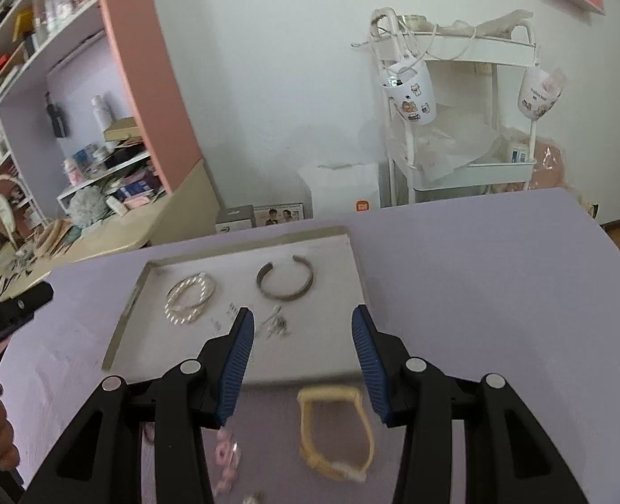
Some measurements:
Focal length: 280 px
Based on this photo, what's the distance between the shallow grey tray at (339,275) and the yellow watch at (334,431) in cm? Return JSON.
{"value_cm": 16.6}
I'd like the distance from the camera to the shallow grey tray at (339,275). [cm] Return JSON.
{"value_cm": 30.3}
depth from camera for the yellow watch at (334,431)
[cm] Return JSON.
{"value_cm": 18.4}
